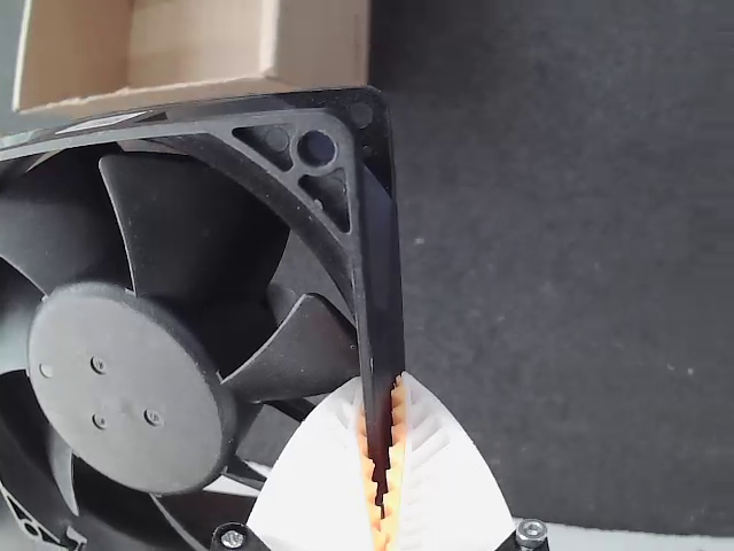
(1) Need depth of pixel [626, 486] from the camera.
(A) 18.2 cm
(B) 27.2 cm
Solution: B
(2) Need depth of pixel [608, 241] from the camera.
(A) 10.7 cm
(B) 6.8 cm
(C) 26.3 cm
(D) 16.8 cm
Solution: C
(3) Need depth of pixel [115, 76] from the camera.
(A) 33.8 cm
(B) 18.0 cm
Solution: A
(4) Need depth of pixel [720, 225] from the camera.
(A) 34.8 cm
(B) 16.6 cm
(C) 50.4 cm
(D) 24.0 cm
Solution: D
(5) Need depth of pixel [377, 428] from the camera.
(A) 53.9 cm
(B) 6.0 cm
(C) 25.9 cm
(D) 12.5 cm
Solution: D
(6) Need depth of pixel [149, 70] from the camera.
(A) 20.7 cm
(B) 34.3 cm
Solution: B
